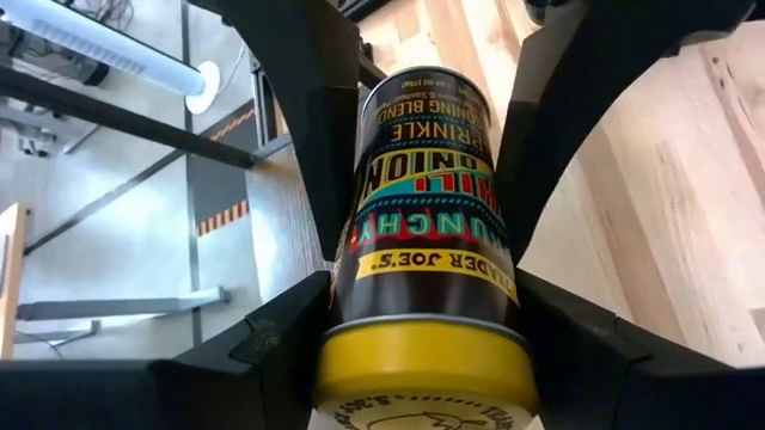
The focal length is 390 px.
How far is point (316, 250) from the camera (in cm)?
36.9
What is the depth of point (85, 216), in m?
2.910
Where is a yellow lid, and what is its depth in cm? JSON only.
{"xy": [415, 375], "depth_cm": 6.1}
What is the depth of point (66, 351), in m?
2.694
